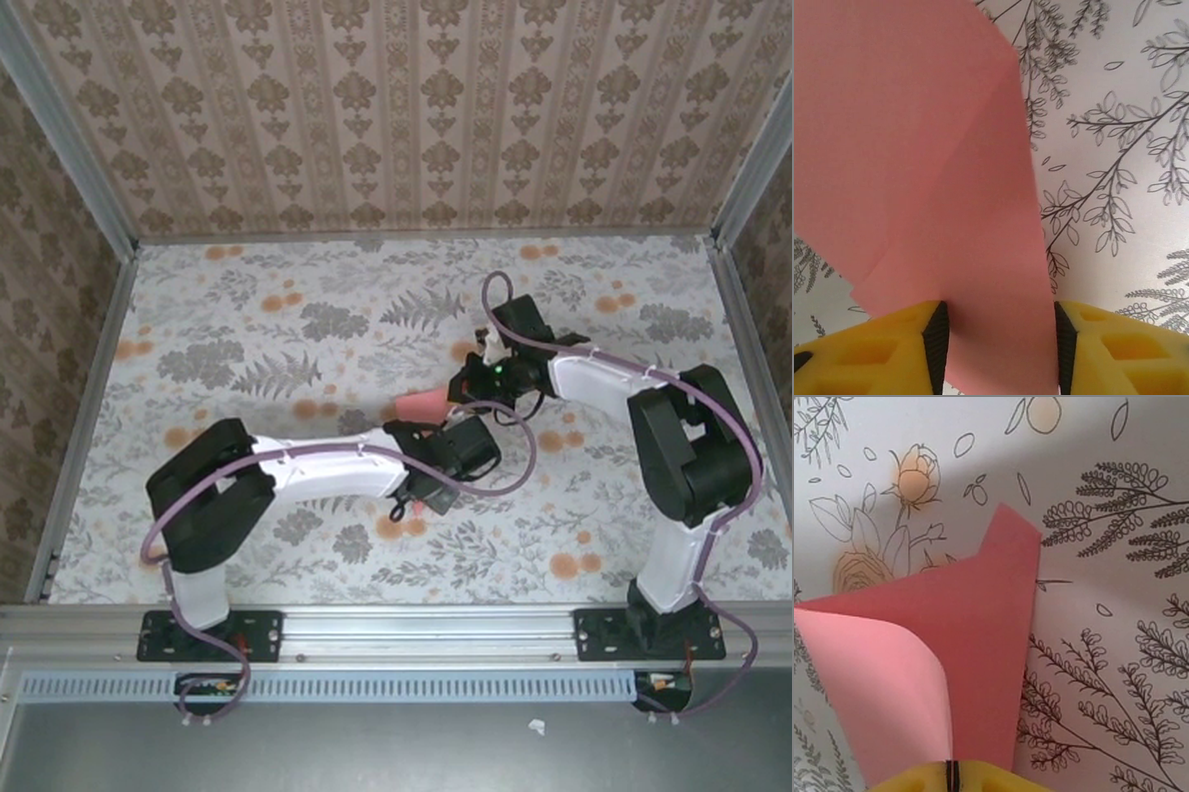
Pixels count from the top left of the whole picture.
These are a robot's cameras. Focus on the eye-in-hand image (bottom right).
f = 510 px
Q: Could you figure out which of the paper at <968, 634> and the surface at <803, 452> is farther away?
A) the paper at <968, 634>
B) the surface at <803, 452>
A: B) the surface at <803, 452>
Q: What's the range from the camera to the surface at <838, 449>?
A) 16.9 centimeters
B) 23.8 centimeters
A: A) 16.9 centimeters
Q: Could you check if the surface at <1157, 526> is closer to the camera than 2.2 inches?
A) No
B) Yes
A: A) No
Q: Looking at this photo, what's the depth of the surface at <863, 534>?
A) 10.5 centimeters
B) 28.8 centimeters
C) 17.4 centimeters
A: C) 17.4 centimeters
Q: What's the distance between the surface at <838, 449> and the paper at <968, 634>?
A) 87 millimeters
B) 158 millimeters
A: A) 87 millimeters
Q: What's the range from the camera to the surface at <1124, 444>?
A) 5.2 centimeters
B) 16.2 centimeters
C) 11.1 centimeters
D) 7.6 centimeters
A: C) 11.1 centimeters
